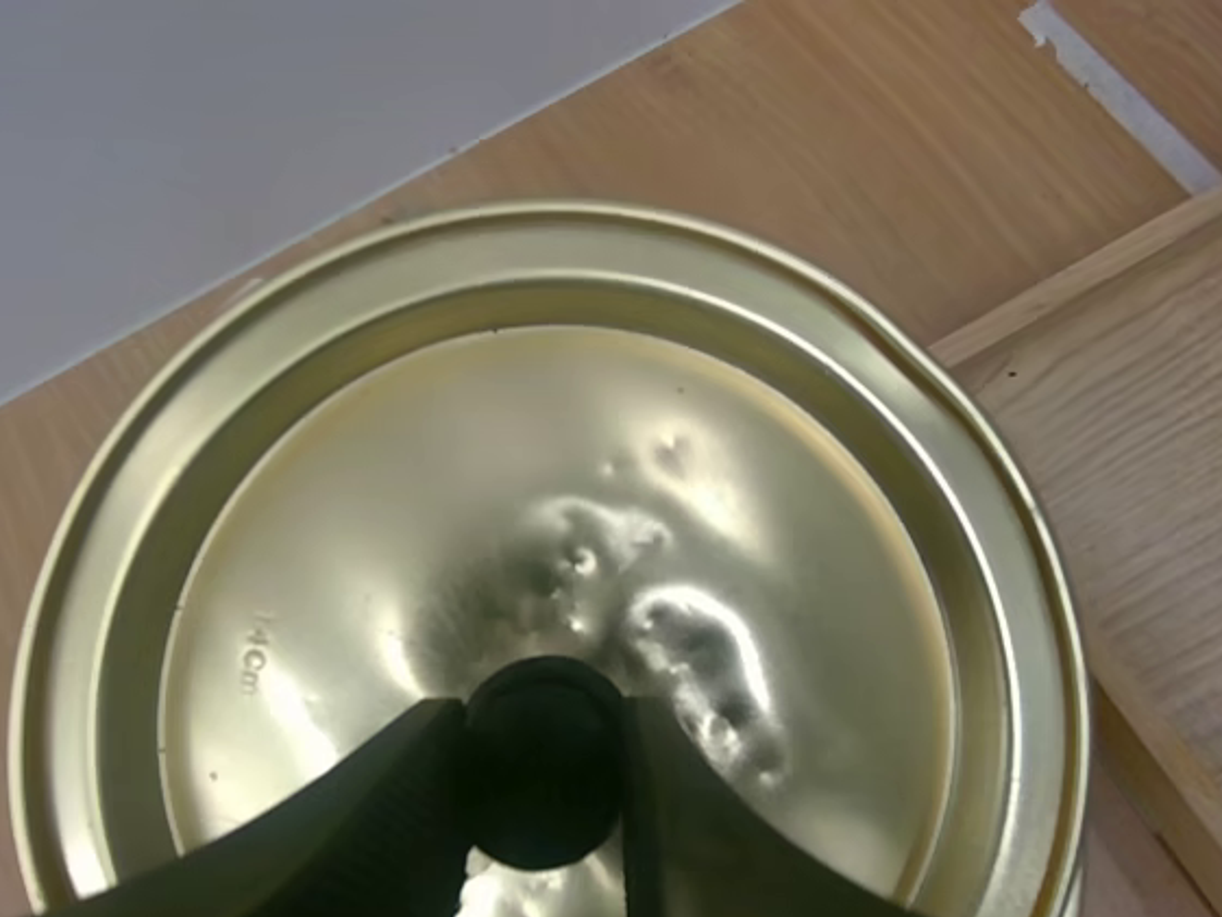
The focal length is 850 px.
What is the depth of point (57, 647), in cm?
13.7
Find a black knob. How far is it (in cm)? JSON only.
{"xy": [543, 767], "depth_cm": 11.8}
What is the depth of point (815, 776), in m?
0.144
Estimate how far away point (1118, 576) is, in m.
0.217
